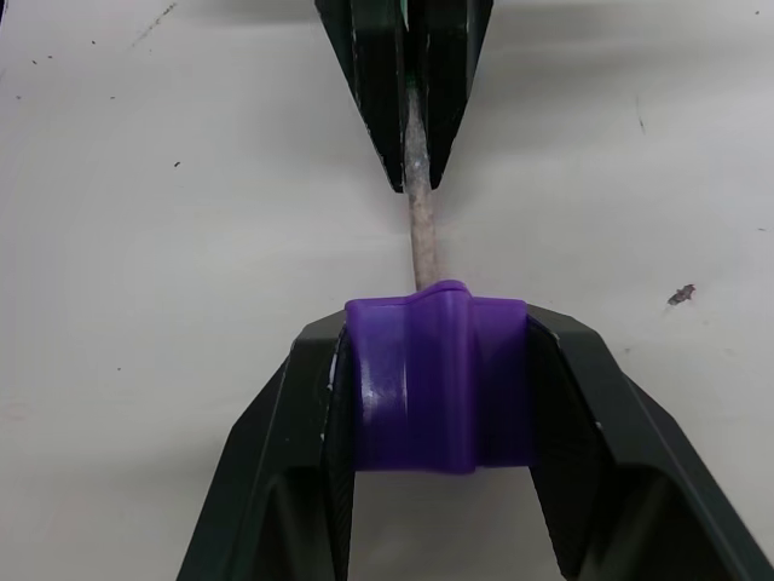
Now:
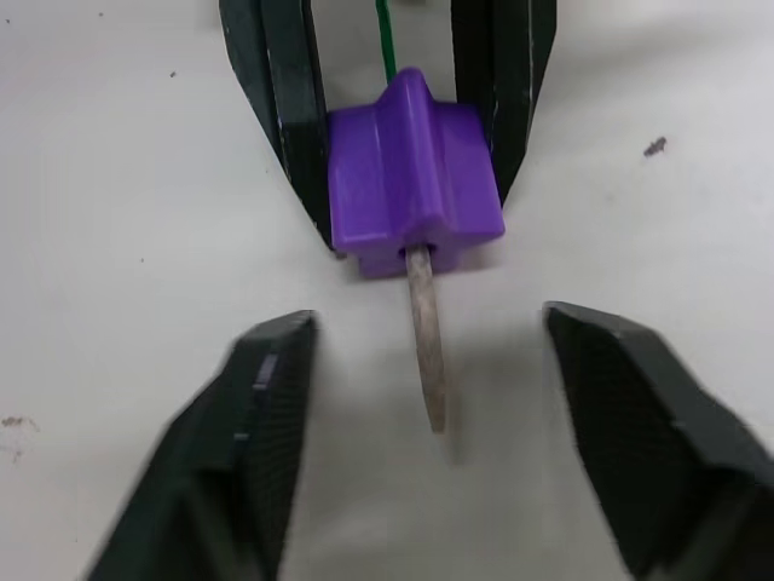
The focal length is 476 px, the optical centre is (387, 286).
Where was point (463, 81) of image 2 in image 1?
moved
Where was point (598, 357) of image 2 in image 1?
on the gripper
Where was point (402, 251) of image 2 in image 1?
moved
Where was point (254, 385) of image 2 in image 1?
on the gripper
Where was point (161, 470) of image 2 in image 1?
on the gripper
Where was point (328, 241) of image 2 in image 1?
moved
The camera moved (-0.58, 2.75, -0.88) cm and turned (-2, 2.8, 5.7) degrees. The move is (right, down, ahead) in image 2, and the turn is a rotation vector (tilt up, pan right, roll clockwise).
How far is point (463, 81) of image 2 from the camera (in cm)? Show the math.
In image 1: it moved, so can't triangulate
Estimated depth ≈ 10.3 cm
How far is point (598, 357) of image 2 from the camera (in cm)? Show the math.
In image 1: it moves with the camera, so can't triangulate
Estimated depth ≈ 8.4 cm
